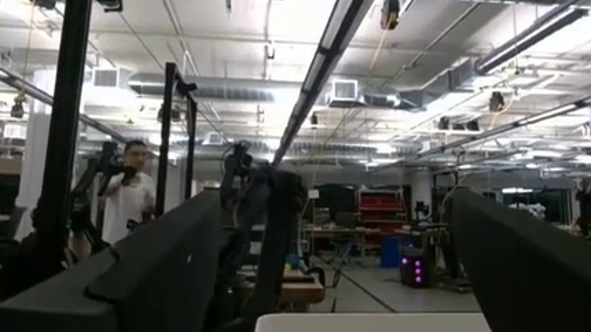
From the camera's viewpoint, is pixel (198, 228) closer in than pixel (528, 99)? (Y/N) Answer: Y.
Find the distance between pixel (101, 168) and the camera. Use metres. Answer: Around 2.08 meters.
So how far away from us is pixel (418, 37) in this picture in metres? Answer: Around 4.34 meters.
